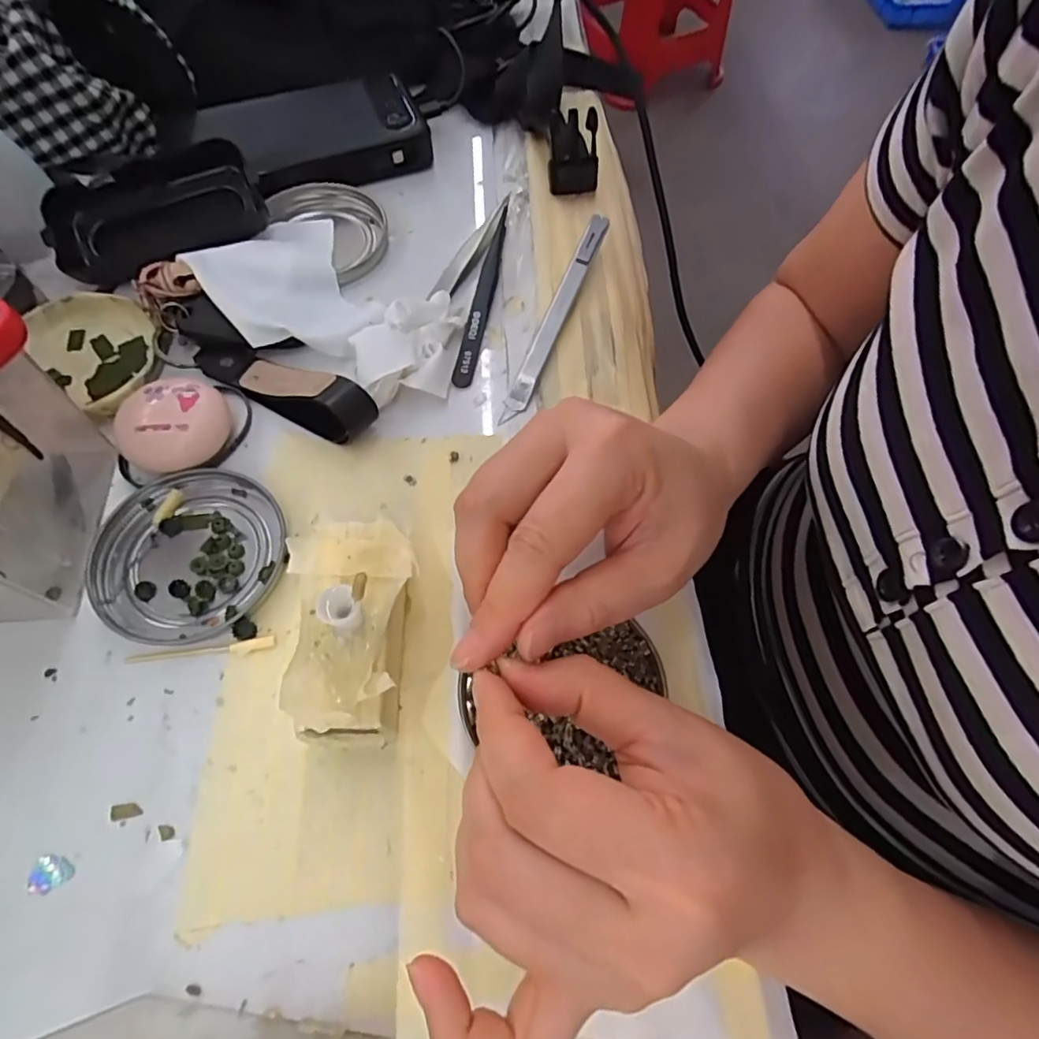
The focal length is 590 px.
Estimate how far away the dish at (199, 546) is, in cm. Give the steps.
Edges: (88, 560), (286, 559)
Actual span across the view ~ 8.7 cm
Span in the image = sqrt((286 - 88)**2 + (560 - 559)**2) = 198 px
Distance = focal length * actual span / span in the image = 590 * 8.7 / 198 = 25.9 cm
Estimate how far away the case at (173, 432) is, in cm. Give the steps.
Edges: (112, 426), (233, 426)
Actual span across the view ~ 5.6 cm
Span in the image = 233 - 112 = 121 px
Distance = focal length * actual span / span in the image = 590 * 5.6 / 121 = 27.3 cm
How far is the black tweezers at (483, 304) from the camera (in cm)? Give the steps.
Edges: (508, 198), (459, 389)
Actual span across the view ~ 10.9 cm
Span in the image = sqrt((508 - 459)**2 + (389 - 198)**2) = 197 px
Distance = focal length * actual span / span in the image = 590 * 10.9 / 197 = 32.6 cm
